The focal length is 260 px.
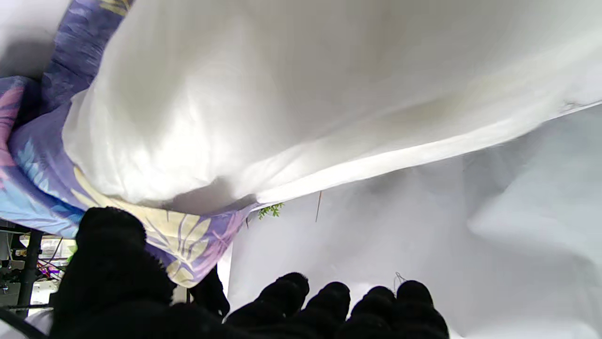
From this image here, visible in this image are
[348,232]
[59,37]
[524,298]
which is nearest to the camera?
[59,37]

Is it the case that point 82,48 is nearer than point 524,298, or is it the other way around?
point 82,48

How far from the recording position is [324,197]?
776 mm

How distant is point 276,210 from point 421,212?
0.45m

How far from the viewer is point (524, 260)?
505 millimetres

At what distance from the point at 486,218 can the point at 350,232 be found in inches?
12.10

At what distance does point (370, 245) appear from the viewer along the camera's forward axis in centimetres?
64.3

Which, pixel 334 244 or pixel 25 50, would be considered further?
pixel 334 244

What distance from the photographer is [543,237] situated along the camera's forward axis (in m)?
0.49

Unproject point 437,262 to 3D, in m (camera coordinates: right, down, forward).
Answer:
(0.315, 0.186, 0.569)

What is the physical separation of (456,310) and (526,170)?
0.32 m

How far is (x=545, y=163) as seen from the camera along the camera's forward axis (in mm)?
502

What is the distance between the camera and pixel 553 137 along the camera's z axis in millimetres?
498

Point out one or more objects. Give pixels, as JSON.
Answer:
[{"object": "pillow", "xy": [306, 94]}, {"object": "pillowcase", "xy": [28, 188]}]

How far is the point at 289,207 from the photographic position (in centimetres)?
84.7

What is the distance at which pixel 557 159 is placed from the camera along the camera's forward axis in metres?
0.49

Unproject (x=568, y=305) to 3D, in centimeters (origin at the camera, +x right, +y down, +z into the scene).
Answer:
(49.0, 22.7, 45.0)

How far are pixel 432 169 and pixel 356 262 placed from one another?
0.30 m
